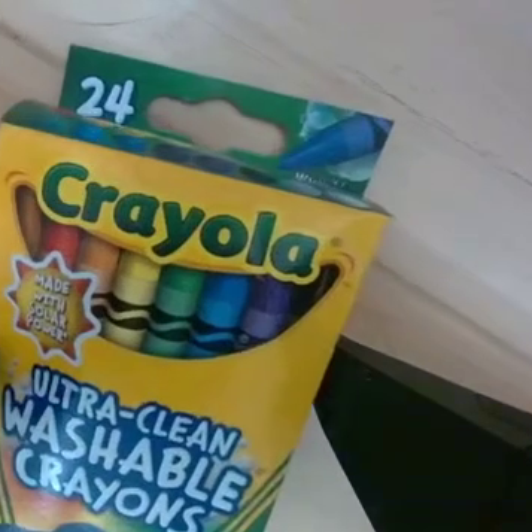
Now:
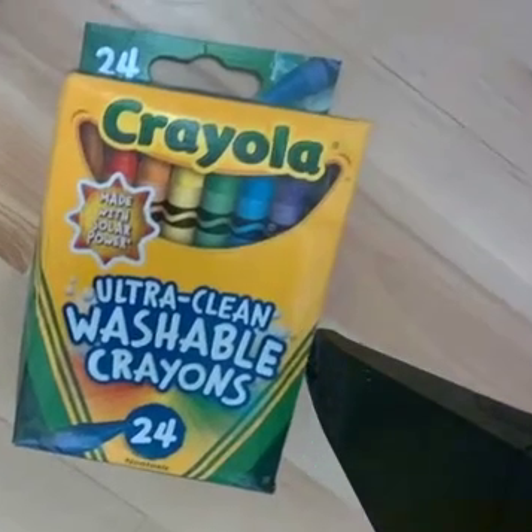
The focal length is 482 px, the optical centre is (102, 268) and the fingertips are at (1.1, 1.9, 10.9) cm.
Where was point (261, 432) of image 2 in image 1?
out of view
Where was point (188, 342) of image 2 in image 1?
[129, 463]
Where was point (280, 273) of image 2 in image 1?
[250, 395]
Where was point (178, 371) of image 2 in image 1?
[115, 494]
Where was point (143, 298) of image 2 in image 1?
[78, 405]
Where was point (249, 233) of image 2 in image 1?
[214, 343]
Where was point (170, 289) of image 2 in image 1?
[110, 401]
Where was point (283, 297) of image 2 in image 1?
[252, 423]
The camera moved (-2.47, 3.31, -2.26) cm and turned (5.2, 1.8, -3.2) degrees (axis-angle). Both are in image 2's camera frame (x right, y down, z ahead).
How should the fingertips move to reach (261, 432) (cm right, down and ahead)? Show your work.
Same point in image 1: out of view, so can't triangulate
Depth ~ 12.1 cm
Right of the camera = (x - centre x) * depth / focal length = (261 - 102) * 12.1 / 482 = 4.0 cm
Down from the camera = (y - centre y) * depth / focal length = (432 - 268) * 12.1 / 482 = 4.1 cm
From the fingertips = (right, down, depth) - fingertips = (4.0, 4.1, 12.1) - (1.1, 1.9, 10.9) = (2.9, 2.2, 1.2) cm
Between the fingers? no
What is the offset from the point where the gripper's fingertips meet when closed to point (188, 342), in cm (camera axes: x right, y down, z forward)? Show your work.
Same point in image 1: (129, 463)
Lens distortion: small
Without the rotation = (129, 463) rotated by (-5.2, -1.8, 3.2) degrees = (102, 517)
Disparity in y = 517 - 342 = 175 px
Pixels from centre = 517 - 268 = 249 px
Depth = (focal length * move down - pixels from centre * move ahead) / disparity = (482 * 3.31 - 249 * (-2.26)) / 175 = (1595.42 - (-562.74)) / 175 = 2158.16 / 175 = 12.3 cm
Right of the camera = (x - centre x) * depth / focal length = (188 - 102) * 12.3 / 482 = 2.2 cm
Down from the camera = (y - centre y) * depth / focal length = (342 - 268) * 12.3 / 482 = 1.9 cm
From the fingertips = (right, down, depth) - fingertips = (2.2, 1.9, 12.3) - (1.1, 1.9, 10.9) = (1.1, 0.0, 1.4) cm
Between the fingers? maybe
